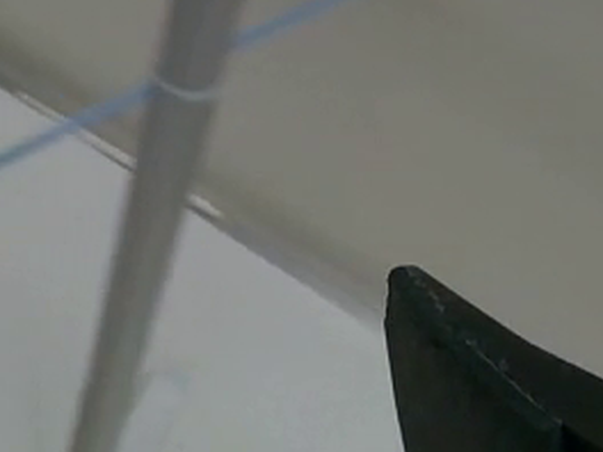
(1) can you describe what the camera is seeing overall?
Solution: it's a blurry, tilted close-up with a grey pole running up the left side and a thin cord crossing it. behind it there's a pale white area and a beige-grey area that meet along a diagonal edge. a dark, pointed piece, probably part of the gripper, pokes in at the lower right.
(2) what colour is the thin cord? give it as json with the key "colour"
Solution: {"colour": "blue"}
(3) Between the spot at pixel column 44, row 17 and the white upright post at pixel column 163, row 195, what's closest to the camera?
Solution: The white upright post at pixel column 163, row 195 sits closer.
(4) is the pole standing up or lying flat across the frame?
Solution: it runs up the frame with a slight lean to the right.
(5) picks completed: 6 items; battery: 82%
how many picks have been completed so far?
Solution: 6 items have been picked so far.
